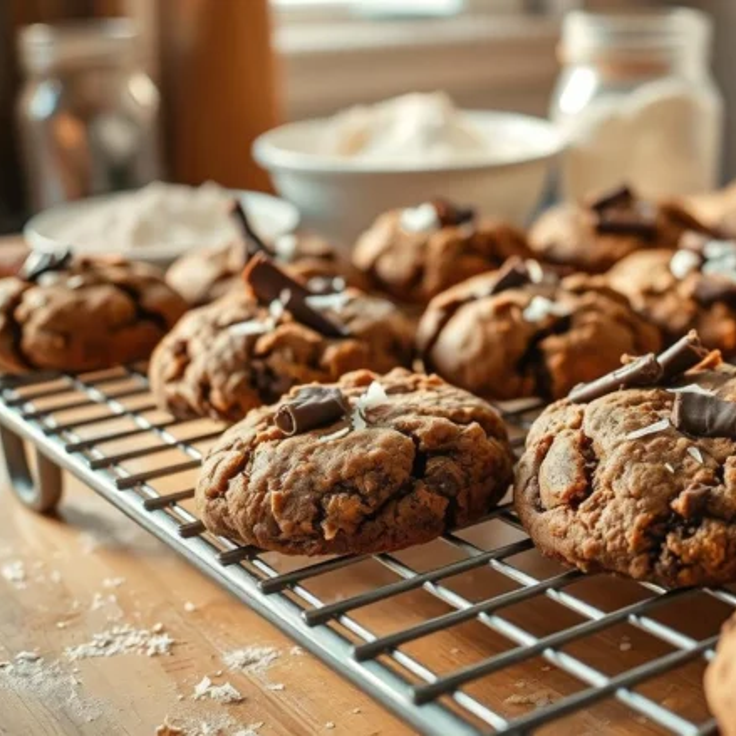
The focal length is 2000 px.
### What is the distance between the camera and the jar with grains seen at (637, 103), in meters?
0.904

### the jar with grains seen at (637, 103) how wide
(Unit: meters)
0.085

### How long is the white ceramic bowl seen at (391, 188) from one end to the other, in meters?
0.116

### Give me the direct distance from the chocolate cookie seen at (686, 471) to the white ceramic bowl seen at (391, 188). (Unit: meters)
0.328

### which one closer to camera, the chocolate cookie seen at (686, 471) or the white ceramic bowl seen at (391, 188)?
chocolate cookie

